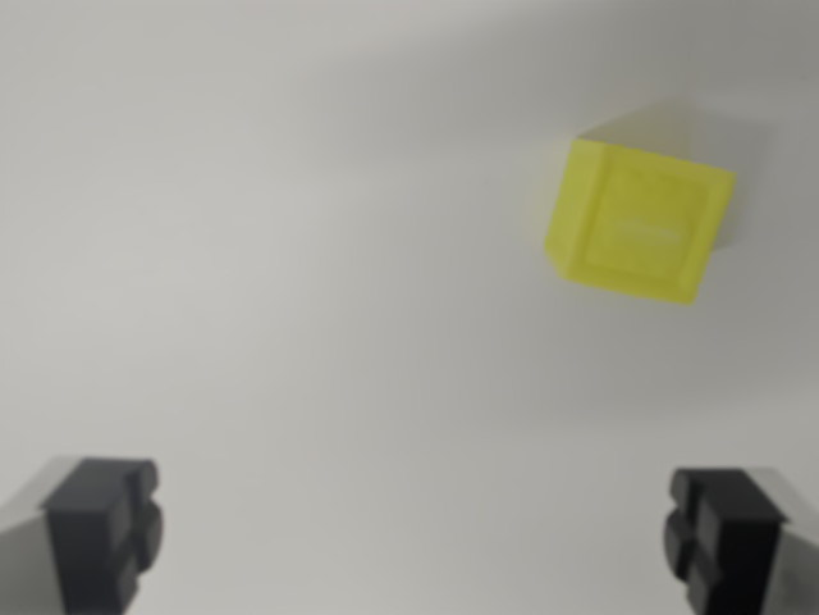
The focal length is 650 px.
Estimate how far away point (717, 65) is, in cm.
28.6
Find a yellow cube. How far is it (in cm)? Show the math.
Location: (637, 214)
Opposite edges: (557, 204), (713, 240)
Size in the image = sqrt((713 - 557)**2 + (240 - 204)**2) = 160 px
Actual size ~ 6.6 cm
Depth = focal length * actual size / size in the image = 650 * 6.6 / 160 = 26.8 cm
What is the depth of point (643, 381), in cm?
33.1
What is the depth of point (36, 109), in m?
0.295
